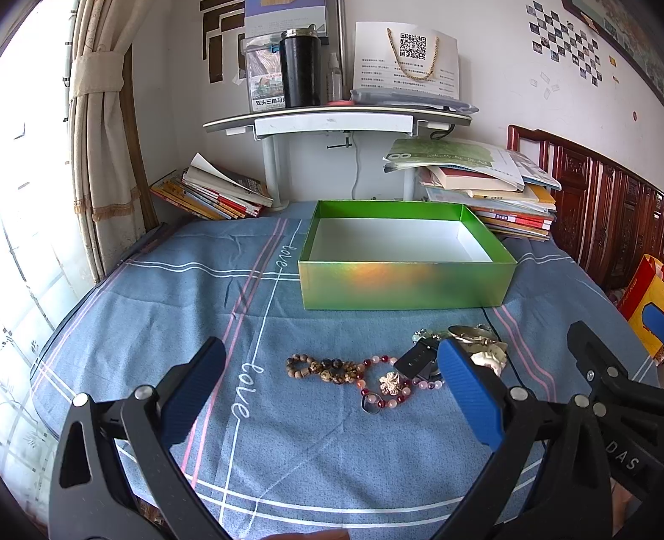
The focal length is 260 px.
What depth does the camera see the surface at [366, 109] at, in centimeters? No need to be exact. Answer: 34 cm.
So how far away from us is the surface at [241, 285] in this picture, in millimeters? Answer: 377 mm.
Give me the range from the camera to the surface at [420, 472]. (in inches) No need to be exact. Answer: 6 in.
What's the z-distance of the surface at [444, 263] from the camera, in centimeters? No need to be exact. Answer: 27 cm.
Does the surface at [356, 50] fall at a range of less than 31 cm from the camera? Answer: No.
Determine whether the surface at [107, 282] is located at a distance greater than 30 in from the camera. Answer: No.
